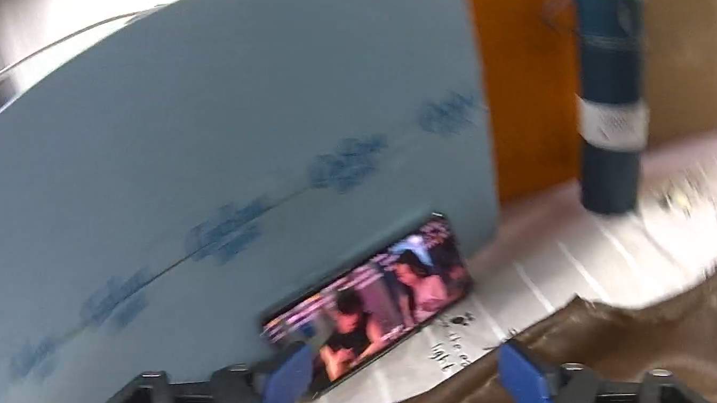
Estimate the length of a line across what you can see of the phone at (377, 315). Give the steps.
Real size ≈ 6.8 cm
Edge pixels: (349, 269), (395, 344)
Size in pixels = √((395 − 349)² + (344 − 269)²) = 88 px
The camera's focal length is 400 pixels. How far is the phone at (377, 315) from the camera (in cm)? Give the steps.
Distance = focal length × real size ÷ size in pixels = 400 × 6.8 ÷ 88 = 30.9 cm
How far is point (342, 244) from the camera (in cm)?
28.2
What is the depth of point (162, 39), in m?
0.160
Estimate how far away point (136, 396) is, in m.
0.079
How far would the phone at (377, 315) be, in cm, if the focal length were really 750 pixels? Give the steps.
Distance = focal length × real size ÷ size in pixels = 750 × 6.8 ÷ 88 = 58.0 cm
